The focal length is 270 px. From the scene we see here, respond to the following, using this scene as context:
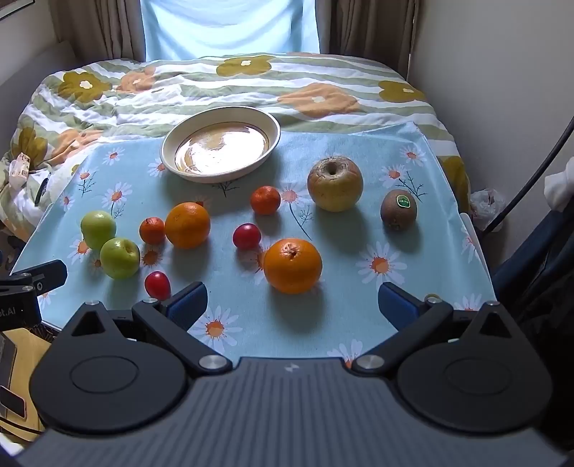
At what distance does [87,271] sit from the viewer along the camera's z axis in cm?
29.6

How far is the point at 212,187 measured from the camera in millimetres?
389

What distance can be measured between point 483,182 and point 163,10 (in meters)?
1.967

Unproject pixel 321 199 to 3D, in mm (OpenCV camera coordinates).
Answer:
(39, -27, 330)

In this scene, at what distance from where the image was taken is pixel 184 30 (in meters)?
1.287

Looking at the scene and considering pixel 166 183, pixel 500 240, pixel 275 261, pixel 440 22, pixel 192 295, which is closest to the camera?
pixel 192 295

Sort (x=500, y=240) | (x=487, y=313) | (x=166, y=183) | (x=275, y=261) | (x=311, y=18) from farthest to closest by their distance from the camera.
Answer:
(x=311, y=18) > (x=500, y=240) > (x=166, y=183) > (x=275, y=261) > (x=487, y=313)

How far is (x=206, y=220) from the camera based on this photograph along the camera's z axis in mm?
311

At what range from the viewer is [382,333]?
0.260 m

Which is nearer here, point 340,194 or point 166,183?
point 340,194

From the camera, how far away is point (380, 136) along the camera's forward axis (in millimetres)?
488

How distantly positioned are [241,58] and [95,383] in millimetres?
1413

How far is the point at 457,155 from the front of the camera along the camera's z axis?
67.6 cm

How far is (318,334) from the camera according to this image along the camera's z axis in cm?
26.2

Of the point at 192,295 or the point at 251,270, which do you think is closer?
the point at 192,295

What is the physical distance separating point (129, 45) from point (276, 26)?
3.161 feet

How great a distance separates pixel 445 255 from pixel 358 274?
0.425 feet

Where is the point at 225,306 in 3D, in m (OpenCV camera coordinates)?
(-0.072, 0.094, 0.280)

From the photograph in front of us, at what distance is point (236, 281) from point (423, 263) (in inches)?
9.19

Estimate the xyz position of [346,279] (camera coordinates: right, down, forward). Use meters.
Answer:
(0.065, 0.067, 0.301)

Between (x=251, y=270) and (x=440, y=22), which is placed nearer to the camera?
(x=251, y=270)

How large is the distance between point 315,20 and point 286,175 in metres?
1.396

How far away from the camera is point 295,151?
0.441m
